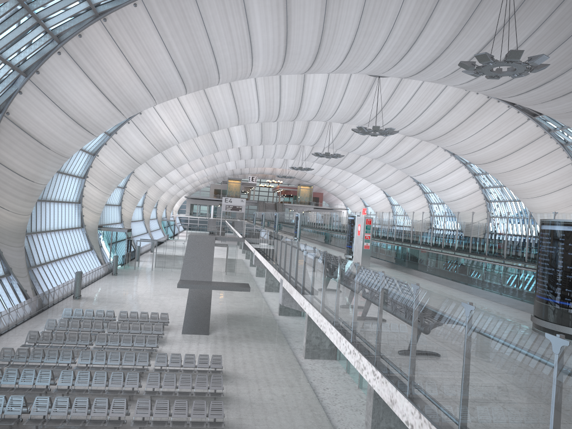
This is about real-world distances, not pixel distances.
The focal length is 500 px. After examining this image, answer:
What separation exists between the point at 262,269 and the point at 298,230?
825 inches

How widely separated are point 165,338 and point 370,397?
45.9 ft

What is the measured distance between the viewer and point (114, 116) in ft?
95.7

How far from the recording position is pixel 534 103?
116ft

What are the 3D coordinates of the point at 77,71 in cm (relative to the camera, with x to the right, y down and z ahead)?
(-1045, -718, 2481)

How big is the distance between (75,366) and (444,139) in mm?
42489

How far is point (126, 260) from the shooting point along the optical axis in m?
50.9

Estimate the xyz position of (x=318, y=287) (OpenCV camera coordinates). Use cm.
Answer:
(57, 130, 878)

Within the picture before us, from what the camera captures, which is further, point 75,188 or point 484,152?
point 484,152

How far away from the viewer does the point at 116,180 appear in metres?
46.7

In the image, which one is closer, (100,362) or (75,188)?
(100,362)

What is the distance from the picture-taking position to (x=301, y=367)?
2214 cm

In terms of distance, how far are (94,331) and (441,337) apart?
2322cm

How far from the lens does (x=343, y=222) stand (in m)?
32.0

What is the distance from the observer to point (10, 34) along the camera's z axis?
2028 cm

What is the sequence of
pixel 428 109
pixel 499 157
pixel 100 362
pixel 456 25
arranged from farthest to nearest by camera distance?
pixel 499 157, pixel 428 109, pixel 456 25, pixel 100 362

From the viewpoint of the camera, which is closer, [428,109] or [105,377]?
[105,377]

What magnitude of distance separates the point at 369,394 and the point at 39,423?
9.15m

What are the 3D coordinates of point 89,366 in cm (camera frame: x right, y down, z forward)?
(-743, 574, 1870)

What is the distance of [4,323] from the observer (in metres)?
24.1

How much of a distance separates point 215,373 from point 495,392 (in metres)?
17.0

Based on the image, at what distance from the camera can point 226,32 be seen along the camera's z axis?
85.6 ft

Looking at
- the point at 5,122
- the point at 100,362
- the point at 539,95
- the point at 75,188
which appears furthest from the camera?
the point at 75,188
